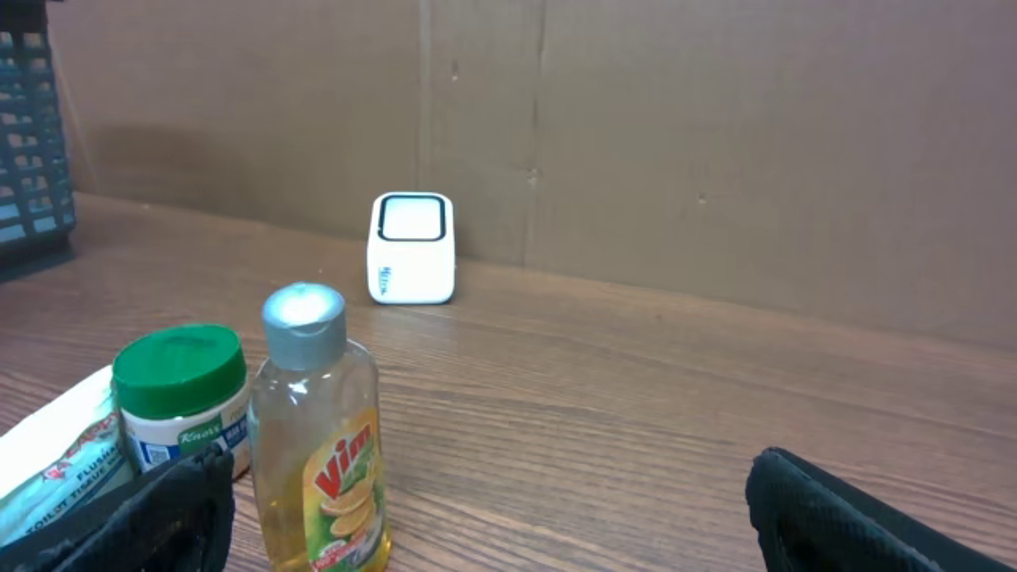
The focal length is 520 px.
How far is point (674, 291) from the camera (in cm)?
60.8
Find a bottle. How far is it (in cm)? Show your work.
Pixel: (312, 418)
Edge pixels: (251, 433), (378, 423)
Size in pixels = √((378 − 251)² + (433 − 423)²) = 127 px
True size ≈ 5.3 cm
Depth = focal length × true size / size in pixels = 520 × 5.3 / 127 = 21.7 cm
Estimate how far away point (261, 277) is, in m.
0.593
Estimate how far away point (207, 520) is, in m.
0.087
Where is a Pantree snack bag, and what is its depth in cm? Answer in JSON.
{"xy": [61, 450], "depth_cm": 26.8}
